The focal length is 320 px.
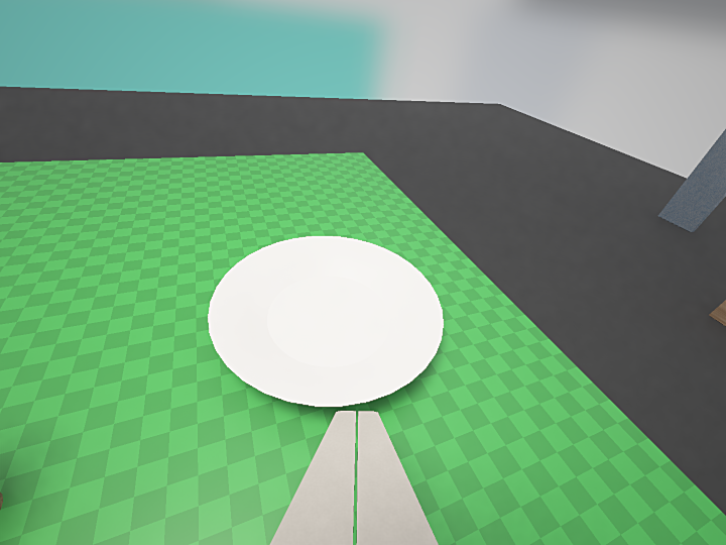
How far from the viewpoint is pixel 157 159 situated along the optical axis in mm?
416

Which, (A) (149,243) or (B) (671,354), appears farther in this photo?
(B) (671,354)

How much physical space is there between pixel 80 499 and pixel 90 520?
11 mm

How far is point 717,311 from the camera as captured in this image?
156.4cm

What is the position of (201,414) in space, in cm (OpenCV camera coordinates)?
(-8.8, 7.7, 17.7)

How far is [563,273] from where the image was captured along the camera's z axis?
1.744 m

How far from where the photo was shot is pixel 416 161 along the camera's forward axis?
280.0cm

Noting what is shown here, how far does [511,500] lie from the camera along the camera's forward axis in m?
0.162

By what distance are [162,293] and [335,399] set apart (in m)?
0.160

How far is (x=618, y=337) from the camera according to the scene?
140.9 centimetres

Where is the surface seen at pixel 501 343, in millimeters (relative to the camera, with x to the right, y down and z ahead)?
(103, 53, 240)

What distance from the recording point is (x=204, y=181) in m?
0.386

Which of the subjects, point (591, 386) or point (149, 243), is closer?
point (591, 386)

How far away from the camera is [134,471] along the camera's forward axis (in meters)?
0.153

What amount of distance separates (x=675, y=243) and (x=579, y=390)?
8.996 feet

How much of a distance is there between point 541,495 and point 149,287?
0.283m

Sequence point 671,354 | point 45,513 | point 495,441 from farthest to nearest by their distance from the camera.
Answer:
point 671,354
point 495,441
point 45,513
